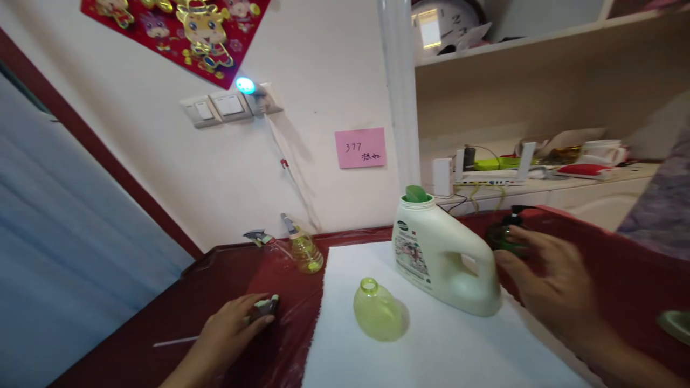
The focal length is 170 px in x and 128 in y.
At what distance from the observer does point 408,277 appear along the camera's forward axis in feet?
1.228

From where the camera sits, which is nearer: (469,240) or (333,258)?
(469,240)

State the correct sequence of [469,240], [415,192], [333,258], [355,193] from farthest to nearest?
[355,193] → [333,258] → [415,192] → [469,240]

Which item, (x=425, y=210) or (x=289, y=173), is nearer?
(x=425, y=210)

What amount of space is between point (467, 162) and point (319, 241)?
813mm

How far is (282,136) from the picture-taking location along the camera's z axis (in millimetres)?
485

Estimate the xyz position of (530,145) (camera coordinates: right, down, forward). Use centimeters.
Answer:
(59.6, -19.8, 53.0)

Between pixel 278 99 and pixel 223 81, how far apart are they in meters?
0.138

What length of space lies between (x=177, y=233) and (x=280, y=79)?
30.96 inches

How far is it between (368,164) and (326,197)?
0.641 feet

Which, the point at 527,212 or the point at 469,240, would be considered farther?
the point at 527,212

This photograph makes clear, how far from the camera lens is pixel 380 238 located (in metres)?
0.556

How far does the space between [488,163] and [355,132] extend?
2.338 ft

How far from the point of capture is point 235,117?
1.520ft

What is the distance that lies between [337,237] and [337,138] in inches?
17.06

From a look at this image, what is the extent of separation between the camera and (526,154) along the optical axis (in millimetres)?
546

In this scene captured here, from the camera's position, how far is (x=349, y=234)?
0.607m

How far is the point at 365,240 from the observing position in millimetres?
563

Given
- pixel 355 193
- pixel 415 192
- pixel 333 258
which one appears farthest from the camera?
pixel 355 193

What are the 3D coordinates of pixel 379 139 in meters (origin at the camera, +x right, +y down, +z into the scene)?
(0.113, -0.202, 0.479)

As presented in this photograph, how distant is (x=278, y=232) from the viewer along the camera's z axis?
2.084ft

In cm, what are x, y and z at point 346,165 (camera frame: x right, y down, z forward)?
(2.2, -11.3, 52.1)

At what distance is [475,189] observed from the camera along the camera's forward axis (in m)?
0.618
